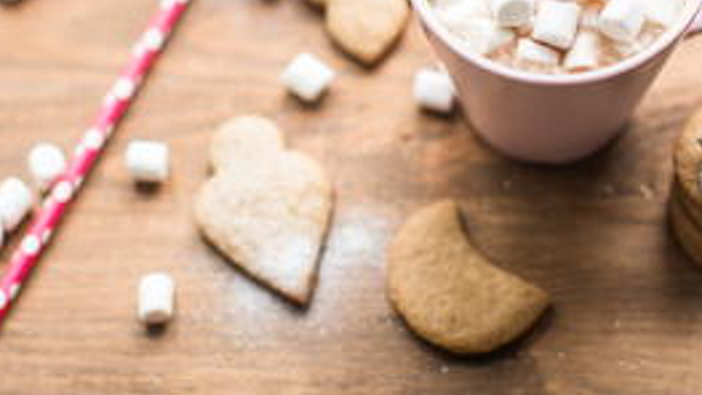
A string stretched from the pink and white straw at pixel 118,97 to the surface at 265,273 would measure 78 millimeters.
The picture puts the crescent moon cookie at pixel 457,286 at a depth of 541 millimeters.
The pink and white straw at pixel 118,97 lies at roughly 571 millimeters from the camera.
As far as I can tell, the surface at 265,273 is 547 millimeters from the camera.
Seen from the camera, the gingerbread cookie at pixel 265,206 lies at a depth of 556 millimeters.
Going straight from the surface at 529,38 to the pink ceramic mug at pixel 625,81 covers 31 millimeters.
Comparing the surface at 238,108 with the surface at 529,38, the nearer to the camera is the surface at 529,38.
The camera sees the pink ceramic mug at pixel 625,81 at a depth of 499 millimeters.
